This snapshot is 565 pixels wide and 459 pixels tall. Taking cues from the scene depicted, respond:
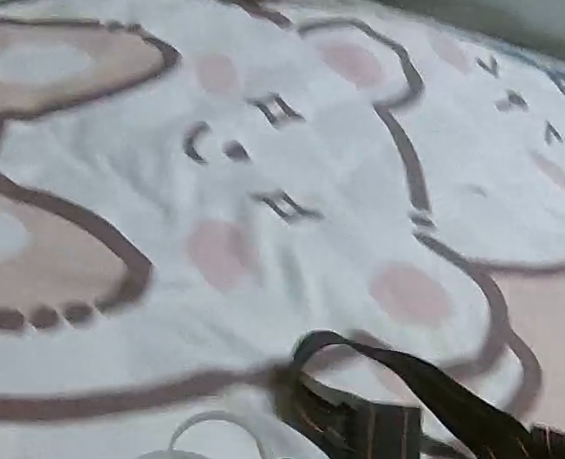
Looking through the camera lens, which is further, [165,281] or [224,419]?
[165,281]

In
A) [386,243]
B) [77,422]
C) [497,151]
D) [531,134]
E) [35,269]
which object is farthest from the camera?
[531,134]

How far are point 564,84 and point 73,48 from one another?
434 mm

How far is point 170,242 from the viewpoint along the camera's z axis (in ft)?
0.95

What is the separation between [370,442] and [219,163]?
7.58 inches

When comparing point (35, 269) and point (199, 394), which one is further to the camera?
point (35, 269)

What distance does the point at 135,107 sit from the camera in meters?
0.37

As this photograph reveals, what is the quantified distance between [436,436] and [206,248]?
0.429 feet

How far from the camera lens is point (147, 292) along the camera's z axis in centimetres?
26.2

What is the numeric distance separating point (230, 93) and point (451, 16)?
41.3 centimetres

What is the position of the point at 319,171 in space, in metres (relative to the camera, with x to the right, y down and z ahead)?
(0.020, -0.033, 0.370)

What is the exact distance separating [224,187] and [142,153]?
0.05 m

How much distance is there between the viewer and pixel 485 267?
1.129 ft

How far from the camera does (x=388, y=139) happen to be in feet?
1.37

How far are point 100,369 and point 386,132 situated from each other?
0.871 ft

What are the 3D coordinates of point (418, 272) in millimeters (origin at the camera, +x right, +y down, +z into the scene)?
(68, 20, 322)

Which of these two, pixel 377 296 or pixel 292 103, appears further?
pixel 292 103

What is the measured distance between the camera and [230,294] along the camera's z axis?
274mm

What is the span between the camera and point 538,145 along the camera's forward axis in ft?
1.60

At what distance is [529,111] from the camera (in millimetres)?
516

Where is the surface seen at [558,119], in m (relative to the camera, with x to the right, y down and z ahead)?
(0.235, -0.108, 0.529)

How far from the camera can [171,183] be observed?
0.33m

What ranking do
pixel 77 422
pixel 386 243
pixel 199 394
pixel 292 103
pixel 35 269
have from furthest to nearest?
pixel 292 103
pixel 386 243
pixel 35 269
pixel 199 394
pixel 77 422
